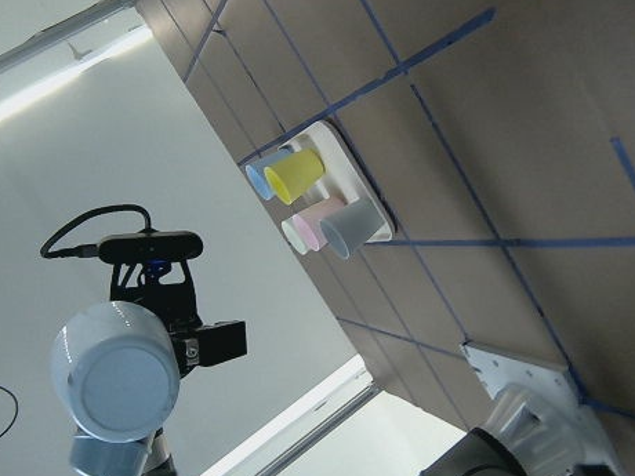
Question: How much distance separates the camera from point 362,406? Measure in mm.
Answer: Close to 1772 millimetres.

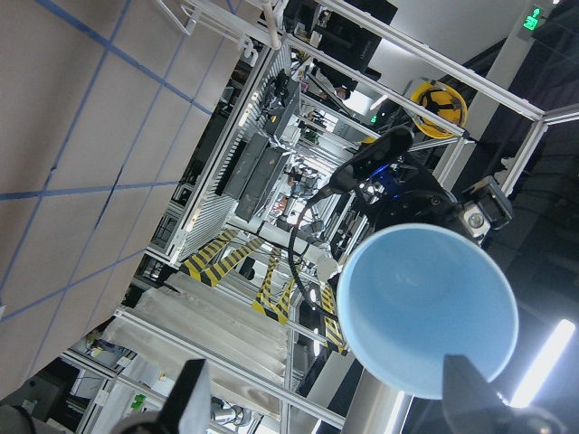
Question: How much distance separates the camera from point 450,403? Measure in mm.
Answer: Close to 145 millimetres.

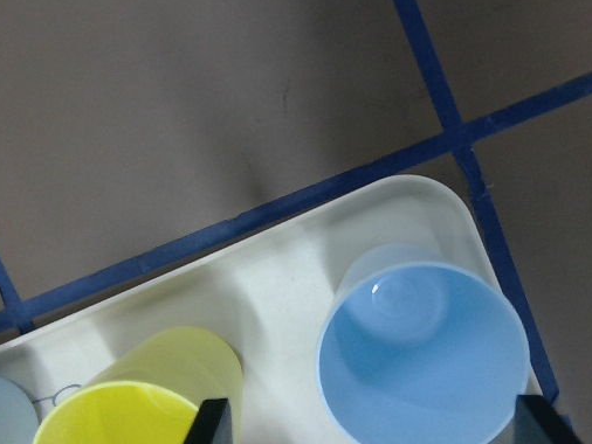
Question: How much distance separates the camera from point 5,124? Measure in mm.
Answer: Close to 266 millimetres.

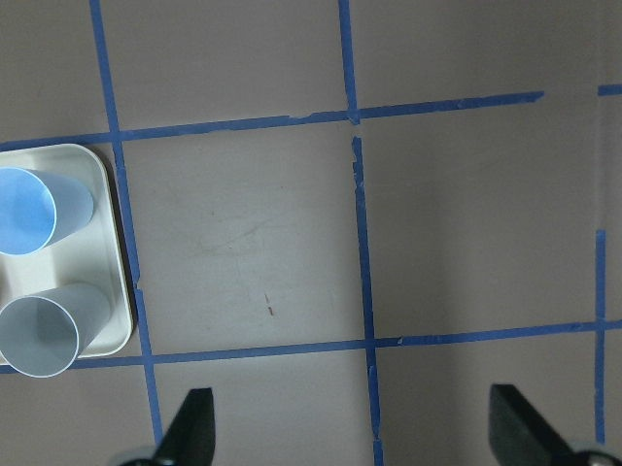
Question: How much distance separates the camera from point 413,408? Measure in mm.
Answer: Close to 495 millimetres.

